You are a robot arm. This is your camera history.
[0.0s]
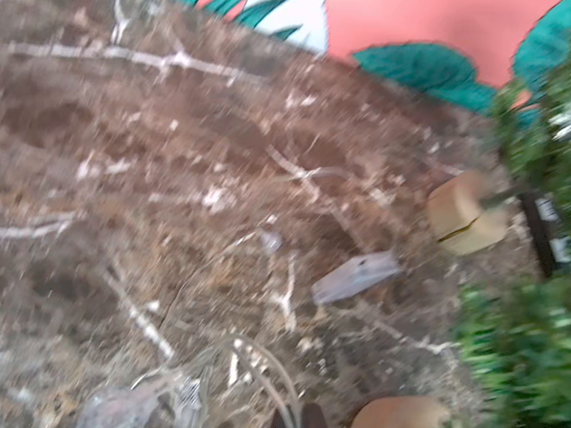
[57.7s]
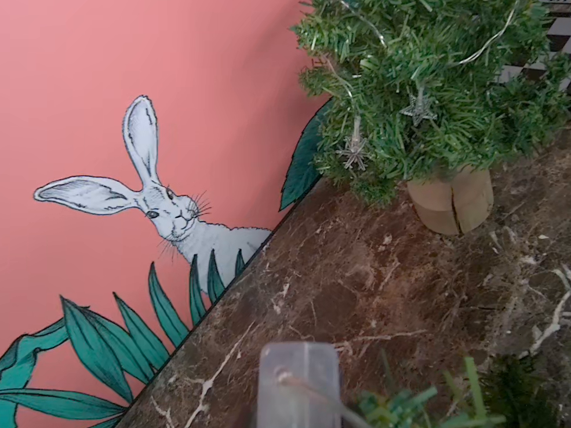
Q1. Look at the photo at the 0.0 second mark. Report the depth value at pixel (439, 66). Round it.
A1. Measured from the camera, pixel (439, 66) is 25 inches away.

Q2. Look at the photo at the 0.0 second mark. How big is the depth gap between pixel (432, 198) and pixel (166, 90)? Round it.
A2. Pixel (432, 198) is farther from the camera than pixel (166, 90) by 5 inches.

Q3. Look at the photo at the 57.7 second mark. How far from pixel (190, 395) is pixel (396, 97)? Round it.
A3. Taking depth into account, pixel (396, 97) and pixel (190, 395) are 18 inches apart.

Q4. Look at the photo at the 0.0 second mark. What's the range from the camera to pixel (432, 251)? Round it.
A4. Pixel (432, 251) lies at roughly 20 inches from the camera.

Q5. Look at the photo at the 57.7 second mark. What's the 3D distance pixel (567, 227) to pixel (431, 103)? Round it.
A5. The segment joining pixel (567, 227) and pixel (431, 103) has a length of 9 inches.

